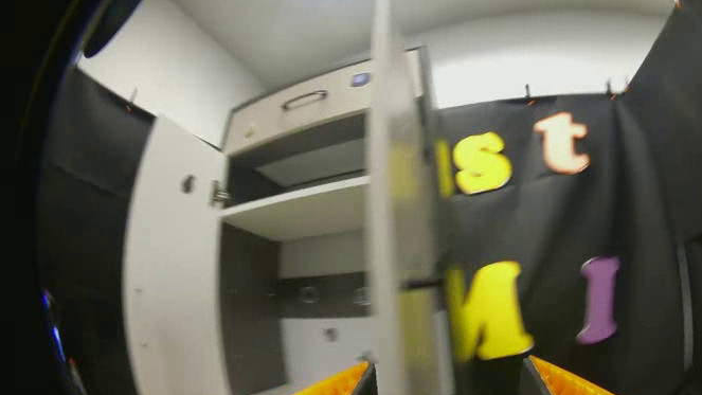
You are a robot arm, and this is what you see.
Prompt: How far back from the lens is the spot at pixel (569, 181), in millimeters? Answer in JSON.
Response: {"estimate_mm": 821}

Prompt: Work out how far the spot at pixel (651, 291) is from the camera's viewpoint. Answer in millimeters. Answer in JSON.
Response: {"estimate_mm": 576}

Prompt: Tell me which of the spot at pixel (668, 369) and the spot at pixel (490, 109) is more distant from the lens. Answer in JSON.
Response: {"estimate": "spot at pixel (490, 109)"}

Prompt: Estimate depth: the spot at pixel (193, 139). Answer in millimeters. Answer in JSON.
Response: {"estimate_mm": 722}

